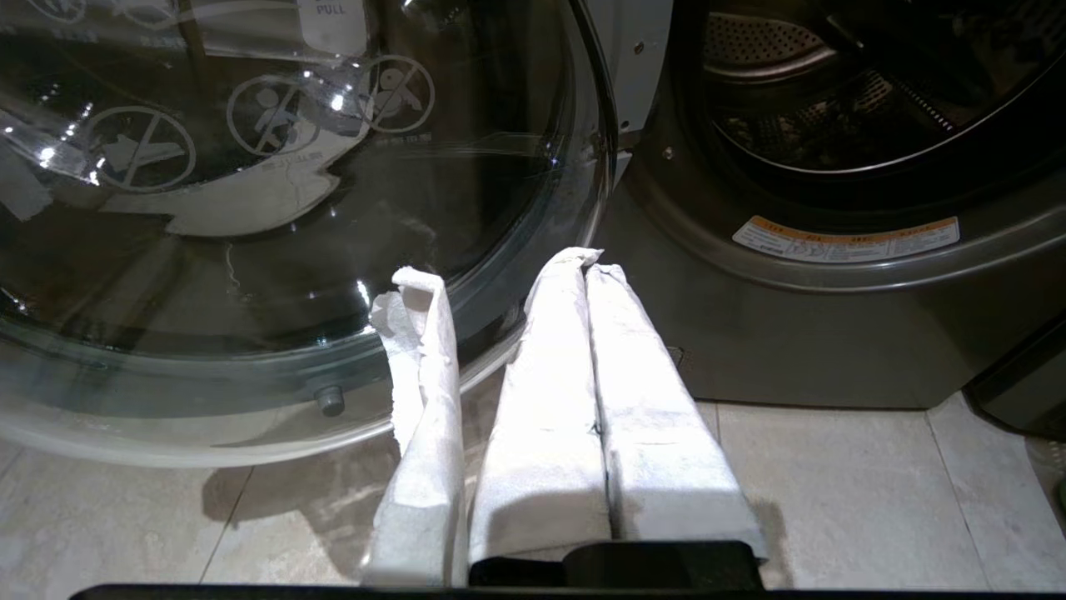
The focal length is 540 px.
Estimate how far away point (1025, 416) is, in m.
0.786
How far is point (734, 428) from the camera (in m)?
0.824
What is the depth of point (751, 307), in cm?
65.6
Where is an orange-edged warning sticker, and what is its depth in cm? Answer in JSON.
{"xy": [771, 238], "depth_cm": 61.2}
